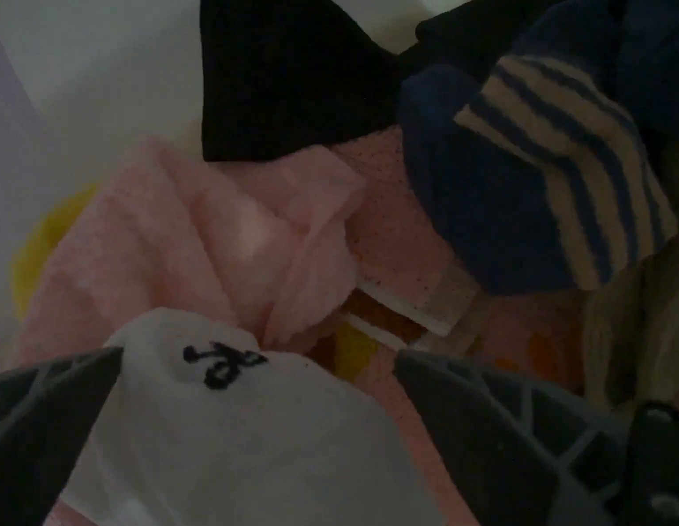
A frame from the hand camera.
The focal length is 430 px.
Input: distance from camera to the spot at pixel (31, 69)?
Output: About 24.0 centimetres.
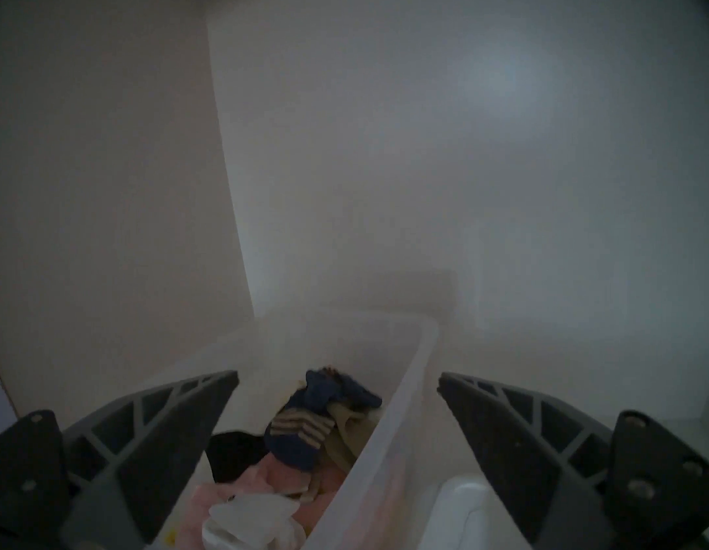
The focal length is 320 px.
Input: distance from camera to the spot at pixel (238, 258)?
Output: About 71.8 centimetres.
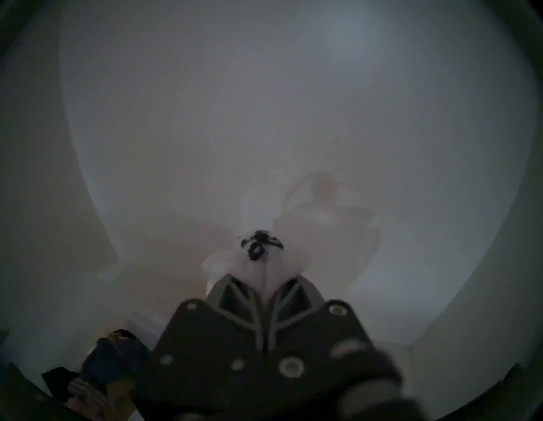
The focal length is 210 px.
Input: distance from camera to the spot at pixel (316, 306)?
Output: About 8.0 centimetres.
